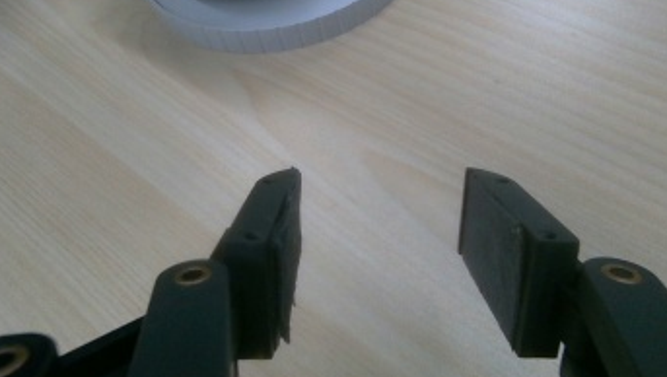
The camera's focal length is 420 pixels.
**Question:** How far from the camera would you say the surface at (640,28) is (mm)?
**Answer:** 186 mm.

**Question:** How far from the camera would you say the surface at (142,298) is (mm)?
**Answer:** 167 mm.

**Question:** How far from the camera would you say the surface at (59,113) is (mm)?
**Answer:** 214 mm.

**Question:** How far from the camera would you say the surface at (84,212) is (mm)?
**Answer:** 187 mm.

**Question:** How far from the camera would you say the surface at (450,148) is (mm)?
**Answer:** 174 mm.

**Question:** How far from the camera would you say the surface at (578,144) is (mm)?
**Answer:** 166 mm.

